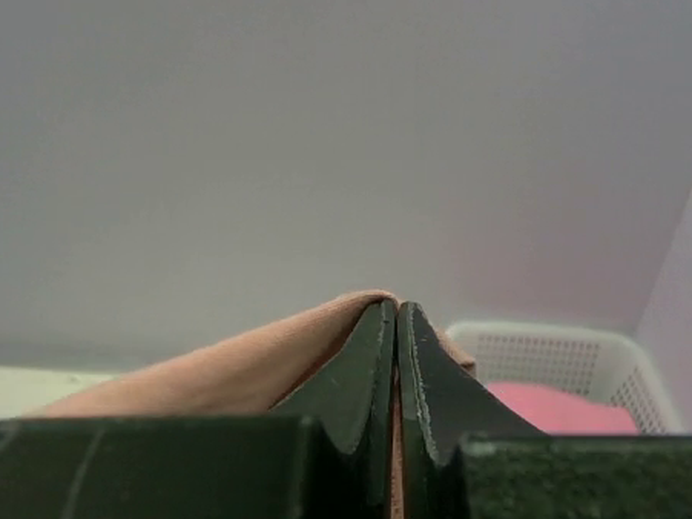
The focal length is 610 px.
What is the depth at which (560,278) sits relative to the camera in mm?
734

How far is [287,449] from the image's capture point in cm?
3.4

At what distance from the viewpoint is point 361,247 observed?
2.392 feet

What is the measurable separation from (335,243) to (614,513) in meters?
0.700

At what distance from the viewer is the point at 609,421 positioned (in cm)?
71.3

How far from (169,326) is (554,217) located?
0.511m

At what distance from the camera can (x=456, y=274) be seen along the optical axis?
2.429 feet

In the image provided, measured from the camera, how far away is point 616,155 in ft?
2.087

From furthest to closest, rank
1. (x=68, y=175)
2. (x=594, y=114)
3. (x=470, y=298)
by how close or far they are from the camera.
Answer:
1. (x=470, y=298)
2. (x=68, y=175)
3. (x=594, y=114)

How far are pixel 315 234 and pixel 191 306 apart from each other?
0.200 meters

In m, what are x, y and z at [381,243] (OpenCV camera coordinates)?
(0.043, -0.020, 0.724)

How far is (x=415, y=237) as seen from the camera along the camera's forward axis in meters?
0.715

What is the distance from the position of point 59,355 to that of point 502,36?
710 millimetres

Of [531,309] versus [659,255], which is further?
[531,309]

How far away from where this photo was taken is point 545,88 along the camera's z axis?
60.1cm

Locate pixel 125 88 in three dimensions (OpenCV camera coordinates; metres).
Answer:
(-0.227, -0.177, 0.640)

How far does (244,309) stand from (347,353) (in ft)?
2.297

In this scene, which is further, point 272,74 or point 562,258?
point 562,258

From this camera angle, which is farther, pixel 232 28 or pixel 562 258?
pixel 562 258

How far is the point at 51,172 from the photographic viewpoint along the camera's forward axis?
0.704m

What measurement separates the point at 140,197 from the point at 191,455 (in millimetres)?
719

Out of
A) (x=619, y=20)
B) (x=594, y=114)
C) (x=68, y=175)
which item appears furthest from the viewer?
(x=68, y=175)

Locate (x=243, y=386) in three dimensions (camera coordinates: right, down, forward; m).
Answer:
(-0.027, 0.033, 0.164)
